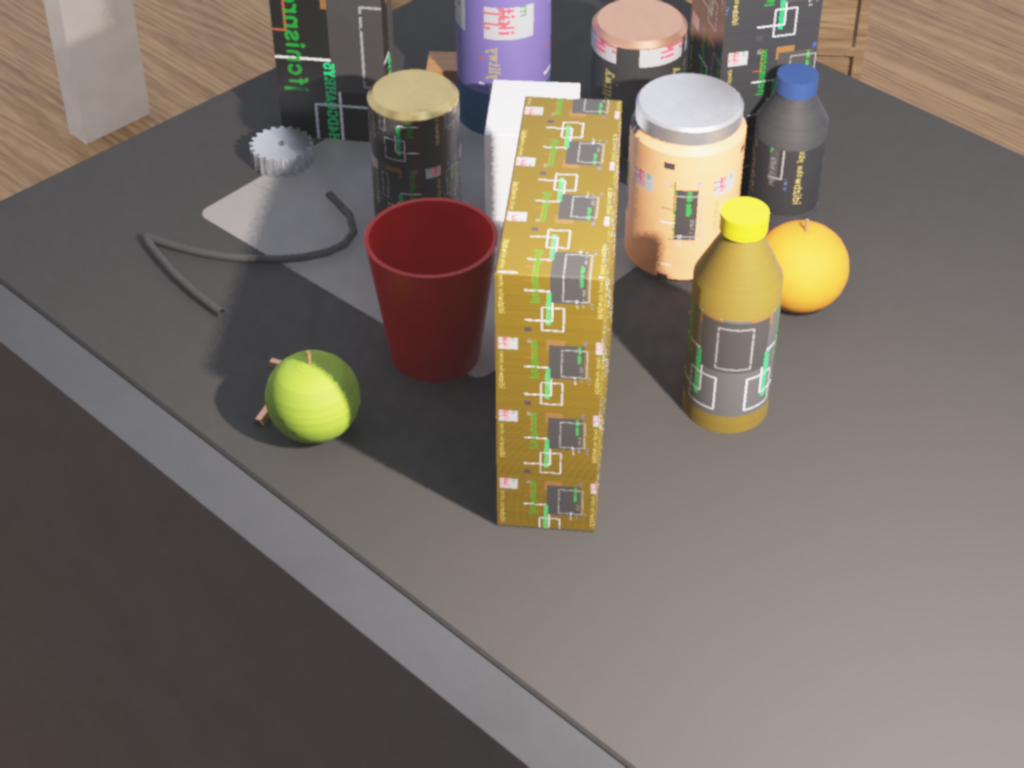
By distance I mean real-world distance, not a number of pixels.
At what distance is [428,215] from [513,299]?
0.235m

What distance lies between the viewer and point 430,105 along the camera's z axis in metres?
1.264

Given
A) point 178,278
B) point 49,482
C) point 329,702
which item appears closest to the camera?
point 329,702

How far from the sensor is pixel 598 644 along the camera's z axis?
105.0 cm

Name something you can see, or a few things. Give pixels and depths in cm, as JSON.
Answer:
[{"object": "can", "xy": [414, 138], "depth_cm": 126.6}]

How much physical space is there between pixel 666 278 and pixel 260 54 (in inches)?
75.04

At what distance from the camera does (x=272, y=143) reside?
4.652 ft

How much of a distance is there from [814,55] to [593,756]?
889 millimetres

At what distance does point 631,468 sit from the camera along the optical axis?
1162 mm

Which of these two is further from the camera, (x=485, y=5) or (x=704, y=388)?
(x=485, y=5)

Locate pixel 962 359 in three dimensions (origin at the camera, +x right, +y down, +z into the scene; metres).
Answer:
(0.314, -0.017, 1.244)

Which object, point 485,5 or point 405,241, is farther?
point 485,5

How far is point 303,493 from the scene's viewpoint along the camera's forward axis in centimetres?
114.6

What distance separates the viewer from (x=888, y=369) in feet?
4.054

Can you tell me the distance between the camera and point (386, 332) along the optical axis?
1.219 m

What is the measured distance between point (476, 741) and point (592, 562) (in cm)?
55.5

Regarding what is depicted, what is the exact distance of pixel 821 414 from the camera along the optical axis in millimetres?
1201

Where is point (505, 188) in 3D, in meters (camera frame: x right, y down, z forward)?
(-0.005, -0.147, 1.345)
